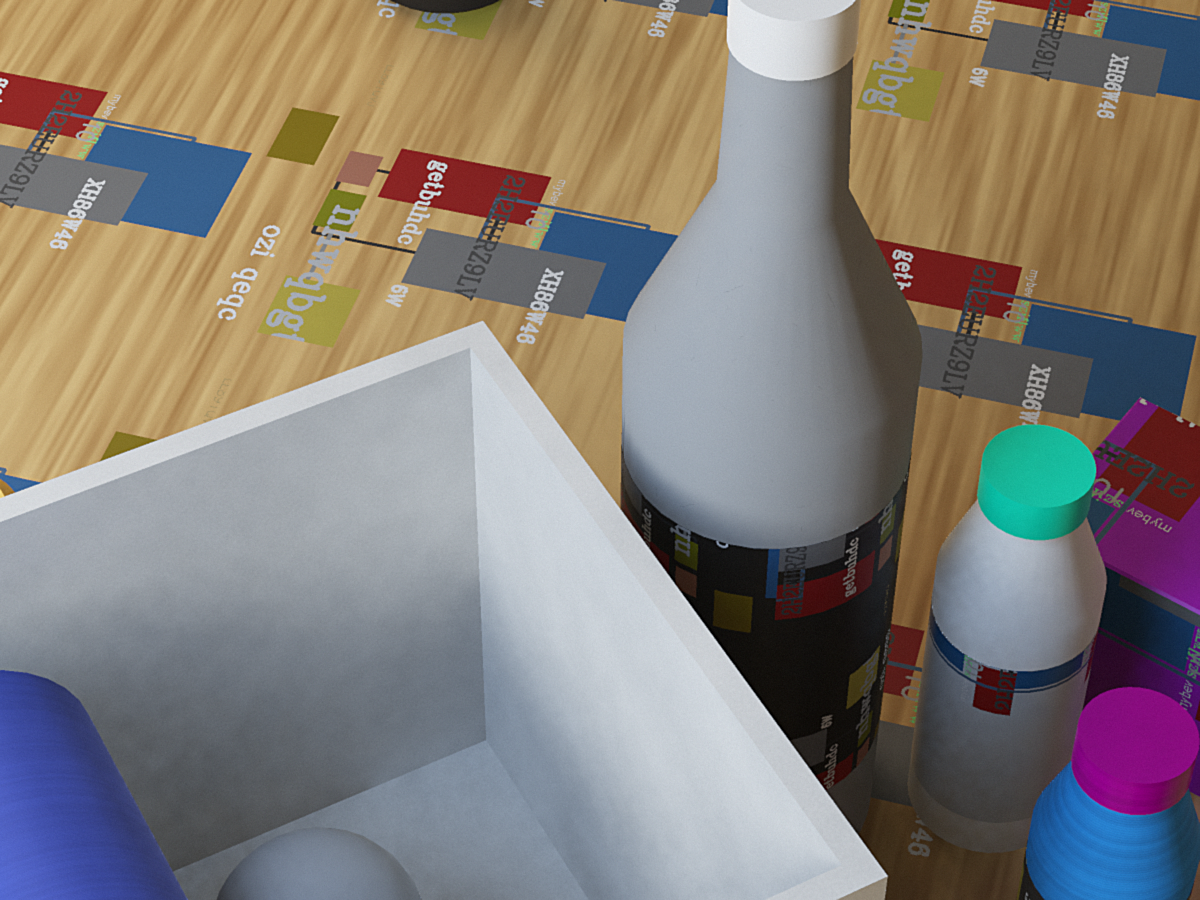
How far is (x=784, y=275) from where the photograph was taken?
704 millimetres

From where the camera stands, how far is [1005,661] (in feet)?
2.634

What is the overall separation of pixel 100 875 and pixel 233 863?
17.4 centimetres

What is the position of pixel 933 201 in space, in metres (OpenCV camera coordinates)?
(0.120, -0.089, 1.062)

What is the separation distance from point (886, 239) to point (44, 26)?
0.336 meters

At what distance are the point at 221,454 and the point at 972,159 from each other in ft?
1.364

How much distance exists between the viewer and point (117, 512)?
74.5 centimetres

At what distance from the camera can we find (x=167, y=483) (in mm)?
747

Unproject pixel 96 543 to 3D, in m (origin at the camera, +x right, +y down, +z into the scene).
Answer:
(-0.128, 0.024, 0.749)

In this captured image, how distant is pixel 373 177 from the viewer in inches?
42.12

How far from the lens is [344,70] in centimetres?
111.1

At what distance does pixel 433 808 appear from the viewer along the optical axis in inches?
34.39

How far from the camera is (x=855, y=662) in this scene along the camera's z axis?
2.615ft

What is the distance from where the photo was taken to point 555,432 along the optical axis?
0.748 metres

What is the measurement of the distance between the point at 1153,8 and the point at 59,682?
55.7cm

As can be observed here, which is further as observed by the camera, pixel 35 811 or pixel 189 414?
pixel 189 414

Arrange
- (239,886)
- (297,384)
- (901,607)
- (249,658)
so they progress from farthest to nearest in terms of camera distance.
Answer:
(297,384) → (901,607) → (249,658) → (239,886)

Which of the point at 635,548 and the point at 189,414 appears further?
the point at 189,414

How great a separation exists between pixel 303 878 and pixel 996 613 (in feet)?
0.651

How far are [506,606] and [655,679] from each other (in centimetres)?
10.3

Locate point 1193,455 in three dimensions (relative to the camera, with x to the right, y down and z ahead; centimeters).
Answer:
(17.5, 0.2, 87.1)

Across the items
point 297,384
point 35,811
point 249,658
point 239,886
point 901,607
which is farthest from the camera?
point 297,384
